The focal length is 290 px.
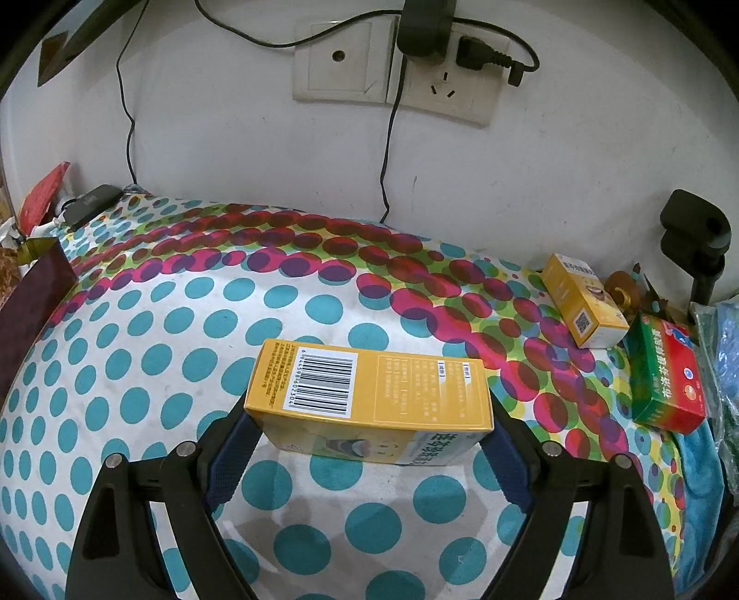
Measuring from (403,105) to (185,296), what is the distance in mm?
222

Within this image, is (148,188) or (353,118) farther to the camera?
(148,188)

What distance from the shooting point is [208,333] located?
159 millimetres

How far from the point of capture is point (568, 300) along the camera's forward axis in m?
0.191

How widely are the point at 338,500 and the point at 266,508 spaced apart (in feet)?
0.106

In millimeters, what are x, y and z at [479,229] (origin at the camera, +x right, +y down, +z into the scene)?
(102, -77, 240)

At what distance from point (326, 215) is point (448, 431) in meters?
0.246

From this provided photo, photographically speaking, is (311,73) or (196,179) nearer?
(311,73)

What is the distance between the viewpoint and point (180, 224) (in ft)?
0.815

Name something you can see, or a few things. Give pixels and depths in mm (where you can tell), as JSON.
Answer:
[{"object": "black clamp", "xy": [697, 240]}, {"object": "plugged charger", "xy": [423, 33]}, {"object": "yellow barcode box", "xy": [369, 393], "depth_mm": 91}, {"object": "red-green box", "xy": [665, 374]}, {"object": "dotted cloth", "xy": [184, 333], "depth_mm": 157}, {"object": "small yellow box", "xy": [582, 304], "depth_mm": 174}]

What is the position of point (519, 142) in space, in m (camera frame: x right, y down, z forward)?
(0.121, -0.138, 0.174)

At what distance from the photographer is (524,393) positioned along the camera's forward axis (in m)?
0.149

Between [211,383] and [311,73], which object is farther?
[311,73]

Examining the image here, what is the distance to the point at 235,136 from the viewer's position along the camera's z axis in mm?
230

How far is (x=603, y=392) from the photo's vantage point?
15.0 centimetres

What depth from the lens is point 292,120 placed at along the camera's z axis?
21.0 cm

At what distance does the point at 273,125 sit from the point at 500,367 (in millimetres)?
278

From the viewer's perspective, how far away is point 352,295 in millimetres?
193
